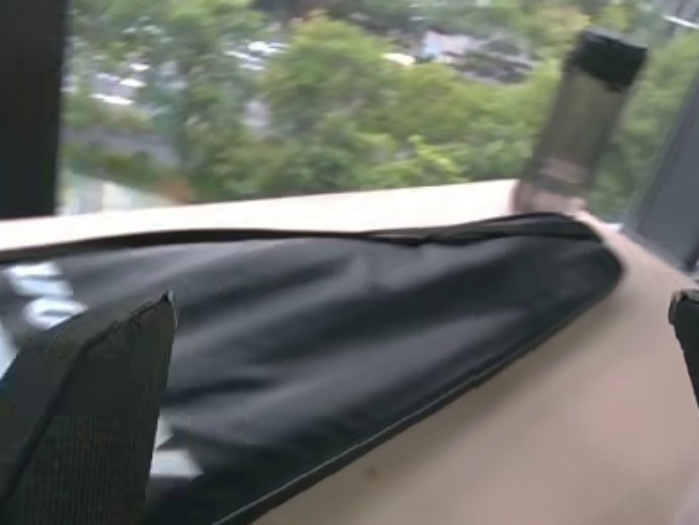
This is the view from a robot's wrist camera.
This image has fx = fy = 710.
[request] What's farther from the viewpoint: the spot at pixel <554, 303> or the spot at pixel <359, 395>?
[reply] spot at pixel <554, 303>
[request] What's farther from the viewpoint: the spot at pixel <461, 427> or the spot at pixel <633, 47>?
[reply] spot at pixel <633, 47>
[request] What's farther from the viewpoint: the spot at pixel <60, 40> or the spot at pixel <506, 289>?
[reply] spot at pixel <60, 40>
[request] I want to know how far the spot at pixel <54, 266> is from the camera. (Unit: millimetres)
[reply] 370
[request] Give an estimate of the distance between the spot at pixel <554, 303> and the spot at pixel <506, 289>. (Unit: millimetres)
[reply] 39
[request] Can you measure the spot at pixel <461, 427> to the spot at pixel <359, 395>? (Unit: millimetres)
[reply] 69
